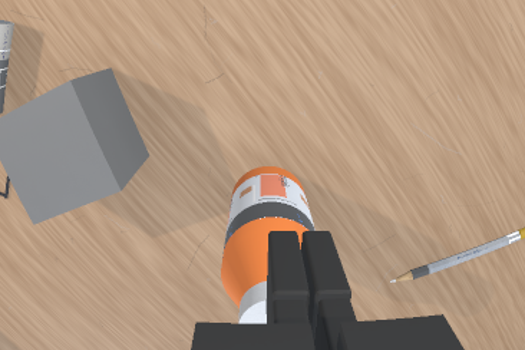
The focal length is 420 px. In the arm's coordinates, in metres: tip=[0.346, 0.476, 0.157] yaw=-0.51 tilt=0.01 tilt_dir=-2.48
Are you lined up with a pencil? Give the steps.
Pencil: at (465, 256)
Spot straight below the gripper: (271, 112)
Gap right in the picture ~ 0.151 m
Gap up in the picture ~ -0.104 m
Picture right, in the arm's axes = (cos(yaw), sin(yaw)) = (cos(-0.51), sin(-0.51)) = (0.873, -0.488)
Picture up, in the arm's axes = (-sin(yaw), cos(yaw)) = (0.488, 0.873)
Move = gap right * picture right + gap up * picture up = 0.151 * (0.873, -0.488) + (-0.104) * (0.488, 0.873) = (0.081, -0.164) m
Target = tip + move = (0.346, 0.476) + (0.081, -0.164) = (0.427, 0.312) m
Length of the move = sqrt(0.081**2 + (-0.164)**2) = 0.183 m
Lined up (within 0.02 m)? 0.183 >= 0.02, so no
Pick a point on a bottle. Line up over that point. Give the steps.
Bottle: at (250, 225)
Spot straight below the gripper: (271, 112)
Gap right in the picture ~ -0.011 m
Gap up in the picture ~ -0.037 m
Picture right, in the arm's axes = (cos(yaw), sin(yaw)) = (cos(-0.51), sin(-0.51)) = (0.873, -0.488)
Picture up, in the arm's axes = (-sin(yaw), cos(yaw)) = (0.488, 0.873)
Move = gap right * picture right + gap up * picture up = -0.011 * (0.873, -0.488) + (-0.037) * (0.488, 0.873) = (-0.028, -0.027) m
Target = tip + move = (0.346, 0.476) + (-0.028, -0.027) = (0.318, 0.449) m
Length of the move = sqrt((-0.028)**2 + (-0.027)**2) = 0.039 m
Lined up already (within 0.02 m)? 0.039 >= 0.02, so no
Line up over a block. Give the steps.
Block: at (69, 145)
Spot straight below the gripper: (271, 112)
Gap right in the picture ~ -0.106 m
Gap up in the picture ~ -0.005 m
Picture right, in the arm's axes = (cos(yaw), sin(yaw)) = (cos(-0.51), sin(-0.51)) = (0.873, -0.488)
Picture up, in the arm's axes = (-sin(yaw), cos(yaw)) = (0.488, 0.873)
Move = gap right * picture right + gap up * picture up = -0.106 * (0.873, -0.488) + (-0.005) * (0.488, 0.873) = (-0.095, 0.047) m
Target = tip + move = (0.346, 0.476) + (-0.095, 0.047) = (0.251, 0.523) m
Length of the move = sqrt((-0.095)**2 + 0.047**2) = 0.106 m
Lined up already (within 0.02 m)? 0.106 >= 0.02, so no
